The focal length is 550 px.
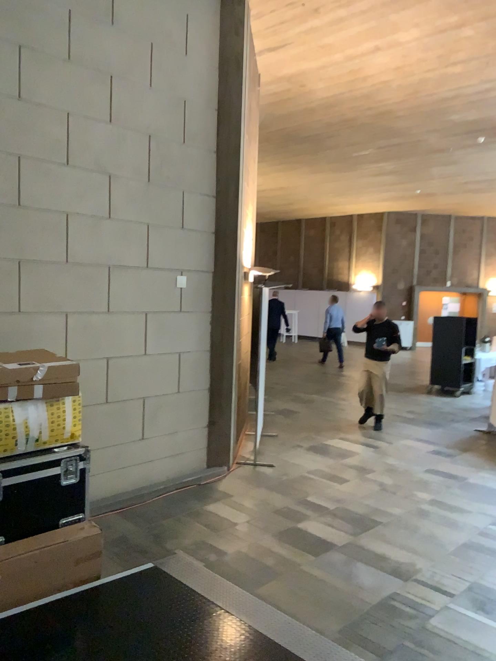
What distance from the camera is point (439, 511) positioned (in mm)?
4812

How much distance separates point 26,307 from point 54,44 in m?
2.03

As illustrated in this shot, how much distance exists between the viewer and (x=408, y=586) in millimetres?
3594

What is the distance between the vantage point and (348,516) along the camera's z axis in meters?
4.63

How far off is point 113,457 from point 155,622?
6.47ft

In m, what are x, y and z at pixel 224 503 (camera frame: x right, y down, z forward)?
(-0.21, 1.53, 4.82)

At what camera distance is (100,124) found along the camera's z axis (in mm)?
4527

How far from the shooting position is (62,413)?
3.60m

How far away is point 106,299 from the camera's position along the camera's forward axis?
4.74m

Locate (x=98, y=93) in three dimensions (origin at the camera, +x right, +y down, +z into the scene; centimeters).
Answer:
(-122, -190, 446)

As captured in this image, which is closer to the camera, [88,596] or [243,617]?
[243,617]

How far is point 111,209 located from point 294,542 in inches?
121

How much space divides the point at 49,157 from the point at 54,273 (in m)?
0.90

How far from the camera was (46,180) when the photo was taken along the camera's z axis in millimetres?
4281

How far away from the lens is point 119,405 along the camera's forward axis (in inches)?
192

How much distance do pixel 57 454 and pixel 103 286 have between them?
1.66 metres

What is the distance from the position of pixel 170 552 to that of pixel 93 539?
64 centimetres

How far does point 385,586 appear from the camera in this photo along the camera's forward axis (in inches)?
141

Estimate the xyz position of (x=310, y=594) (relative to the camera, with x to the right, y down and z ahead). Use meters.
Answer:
(0.38, 1.66, 3.46)
